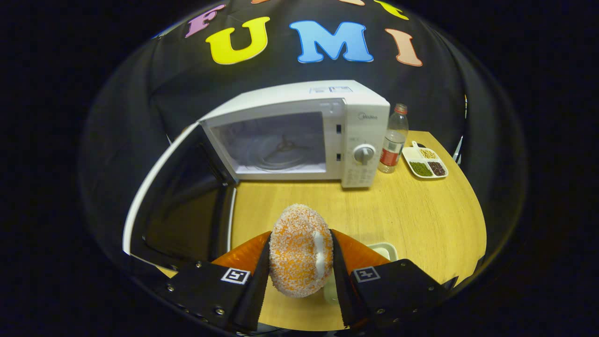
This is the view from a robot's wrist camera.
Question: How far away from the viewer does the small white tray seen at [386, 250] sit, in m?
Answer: The range from the camera to the small white tray seen at [386, 250] is 0.229 m.

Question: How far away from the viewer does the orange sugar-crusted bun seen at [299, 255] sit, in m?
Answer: The range from the camera to the orange sugar-crusted bun seen at [299, 255] is 0.095 m.

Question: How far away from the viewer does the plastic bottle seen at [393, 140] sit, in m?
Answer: The range from the camera to the plastic bottle seen at [393, 140] is 0.306 m.

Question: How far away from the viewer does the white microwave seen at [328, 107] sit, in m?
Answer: The range from the camera to the white microwave seen at [328, 107] is 0.238 m.

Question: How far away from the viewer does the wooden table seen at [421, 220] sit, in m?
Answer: The range from the camera to the wooden table seen at [421, 220] is 0.256 m.

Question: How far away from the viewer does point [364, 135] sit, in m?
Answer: The range from the camera to point [364, 135] is 0.240 m.

